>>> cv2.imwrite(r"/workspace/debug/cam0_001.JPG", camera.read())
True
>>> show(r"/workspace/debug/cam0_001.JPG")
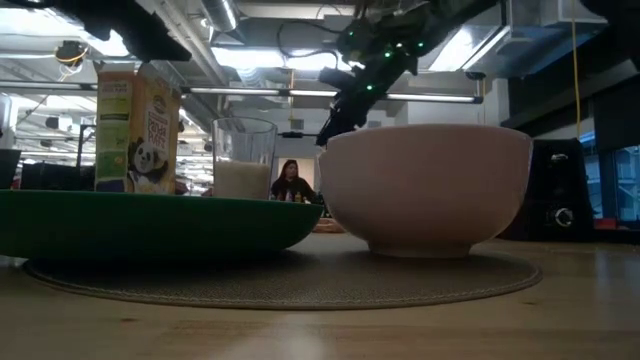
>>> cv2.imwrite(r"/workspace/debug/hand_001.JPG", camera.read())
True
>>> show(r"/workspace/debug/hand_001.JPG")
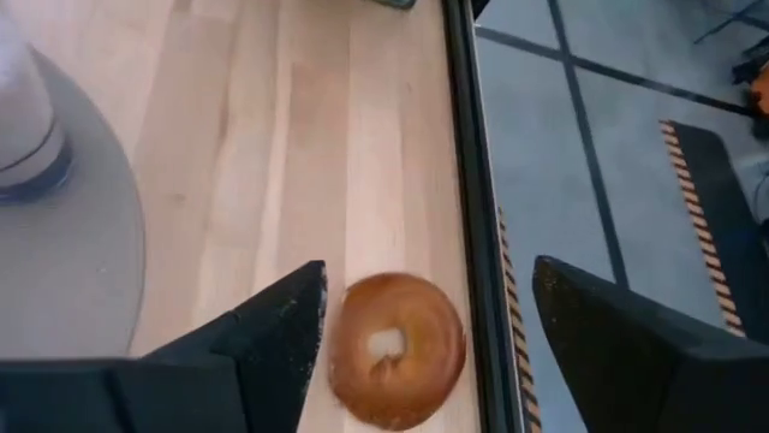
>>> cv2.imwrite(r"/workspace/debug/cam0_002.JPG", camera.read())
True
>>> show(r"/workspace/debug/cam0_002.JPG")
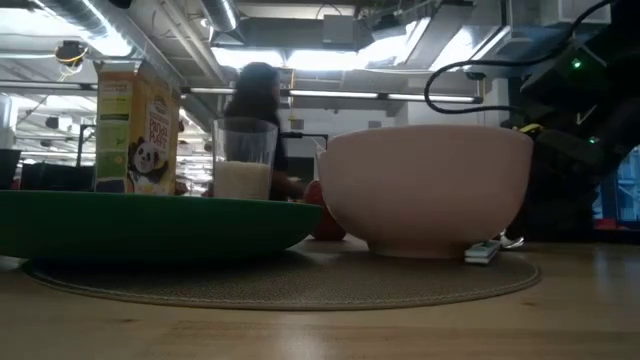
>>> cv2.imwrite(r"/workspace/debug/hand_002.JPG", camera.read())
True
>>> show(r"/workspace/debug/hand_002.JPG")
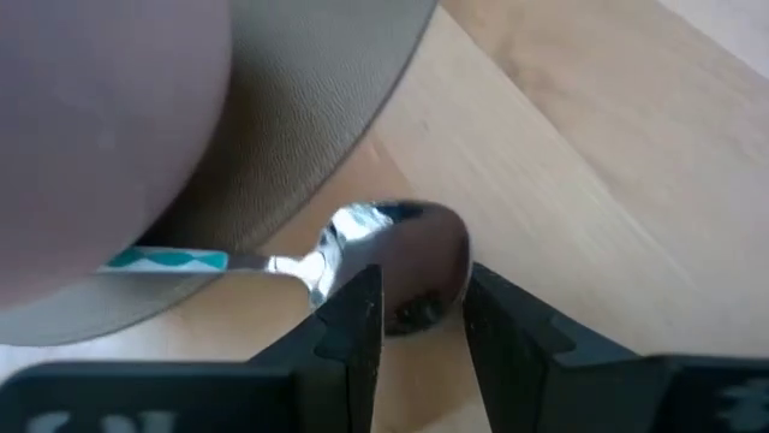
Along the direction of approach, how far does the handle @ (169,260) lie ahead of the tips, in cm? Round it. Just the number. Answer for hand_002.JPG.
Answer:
3
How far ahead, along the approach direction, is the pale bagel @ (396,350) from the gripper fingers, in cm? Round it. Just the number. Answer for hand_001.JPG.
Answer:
11
